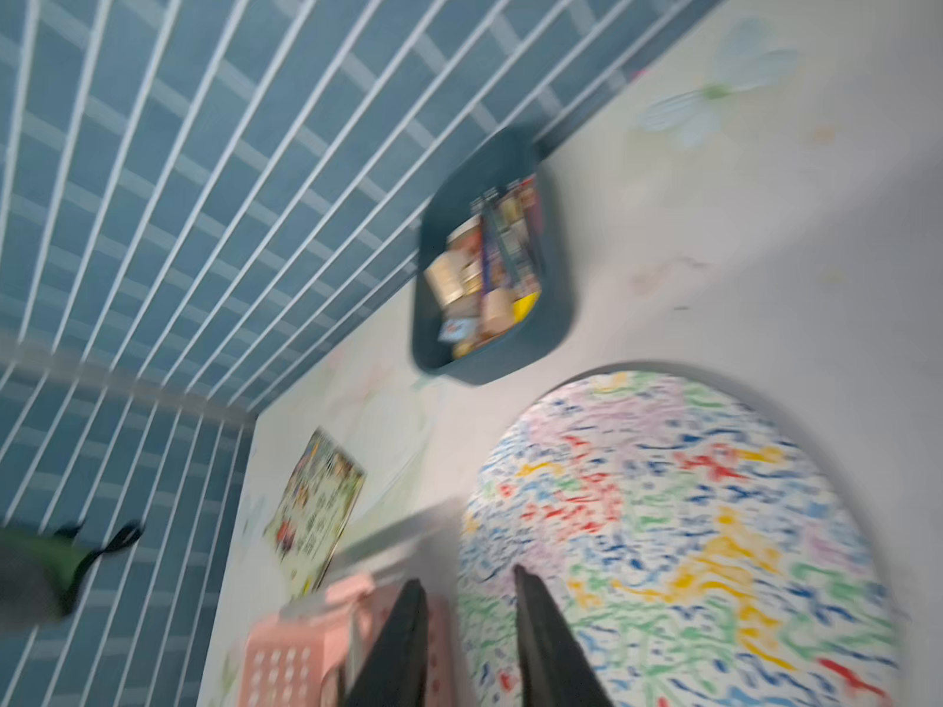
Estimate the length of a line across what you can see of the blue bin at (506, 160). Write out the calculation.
Actual size ~ 25.8 cm
Opposite edges: (488, 381), (506, 129)
Apparent size = sqrt((506 - 488)**2 + (381 - 129)**2) = 253 px
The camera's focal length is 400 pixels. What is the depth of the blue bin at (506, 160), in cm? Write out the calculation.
Depth = focal length * actual size / apparent size = 400 * 25.8 / 253 = 40.8 cm
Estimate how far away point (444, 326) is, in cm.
42.6
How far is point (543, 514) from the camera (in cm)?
28.9
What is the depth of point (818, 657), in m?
0.179
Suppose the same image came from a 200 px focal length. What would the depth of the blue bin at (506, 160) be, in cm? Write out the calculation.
Depth = focal length * actual size / apparent size = 200 * 25.8 / 253 = 20.4 cm
